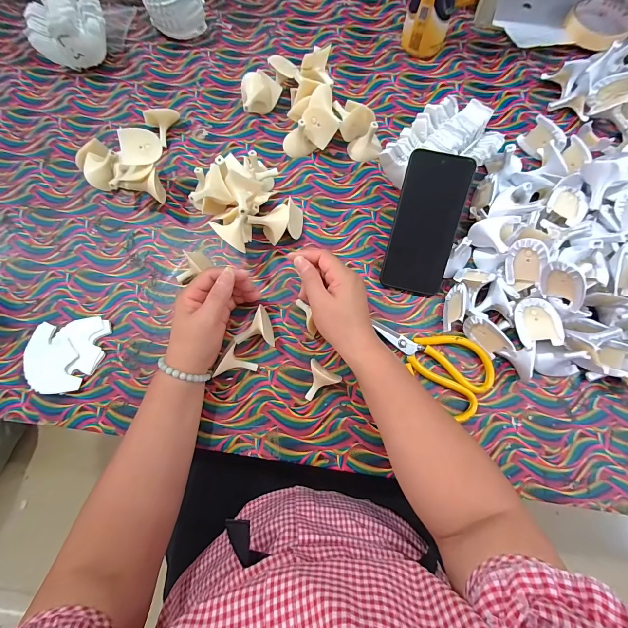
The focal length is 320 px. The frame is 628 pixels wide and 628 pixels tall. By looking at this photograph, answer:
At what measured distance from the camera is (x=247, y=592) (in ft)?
0.834

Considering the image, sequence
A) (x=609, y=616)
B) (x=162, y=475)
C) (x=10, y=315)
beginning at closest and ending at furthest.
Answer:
(x=609, y=616) → (x=162, y=475) → (x=10, y=315)

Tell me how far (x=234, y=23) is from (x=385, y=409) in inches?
26.04

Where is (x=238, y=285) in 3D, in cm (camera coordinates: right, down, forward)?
(-8.8, -3.4, 37.9)

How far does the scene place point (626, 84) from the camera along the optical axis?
0.460 meters

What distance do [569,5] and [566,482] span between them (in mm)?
698

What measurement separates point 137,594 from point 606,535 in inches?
53.74

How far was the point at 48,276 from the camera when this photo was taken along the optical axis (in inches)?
17.60

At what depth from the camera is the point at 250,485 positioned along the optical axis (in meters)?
0.494

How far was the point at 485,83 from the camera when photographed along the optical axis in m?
0.505

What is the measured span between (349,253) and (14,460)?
4.283 feet

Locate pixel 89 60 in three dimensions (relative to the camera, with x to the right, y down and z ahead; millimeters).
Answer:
(-358, -404, 515)

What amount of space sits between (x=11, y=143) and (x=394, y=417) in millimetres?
690

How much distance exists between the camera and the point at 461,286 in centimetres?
39.7

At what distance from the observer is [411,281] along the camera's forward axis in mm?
421

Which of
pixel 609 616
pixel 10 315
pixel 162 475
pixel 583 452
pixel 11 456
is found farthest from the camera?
pixel 11 456

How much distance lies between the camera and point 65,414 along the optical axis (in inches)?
15.88

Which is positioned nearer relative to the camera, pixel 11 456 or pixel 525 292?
pixel 525 292

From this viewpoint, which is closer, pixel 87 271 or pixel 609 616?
pixel 609 616

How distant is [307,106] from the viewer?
44.6cm

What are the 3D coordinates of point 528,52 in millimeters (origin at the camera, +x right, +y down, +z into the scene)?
(343, -419, 517)

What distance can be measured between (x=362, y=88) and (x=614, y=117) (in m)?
0.369

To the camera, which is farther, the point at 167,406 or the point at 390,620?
the point at 167,406
